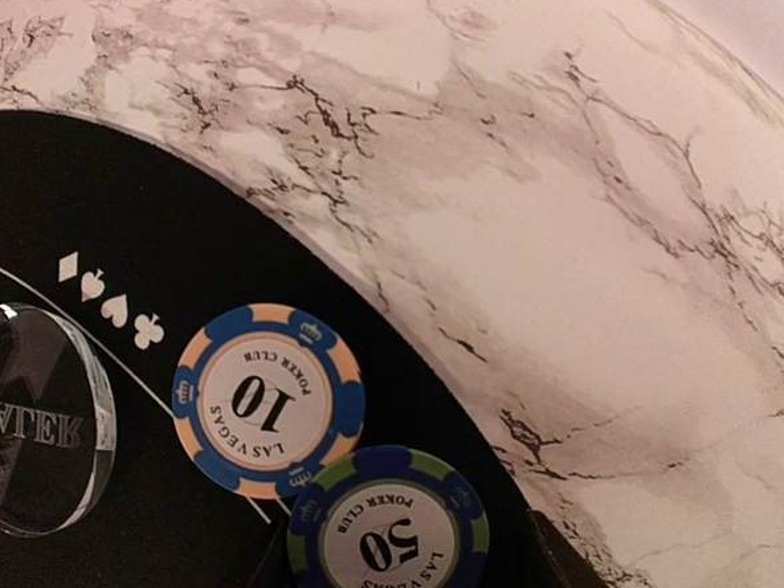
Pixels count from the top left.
Query: How far from the tips of my gripper is the grey dealer disc? Tell me briefly.
Result: The separation between the fingertips and the grey dealer disc measures 89 mm.
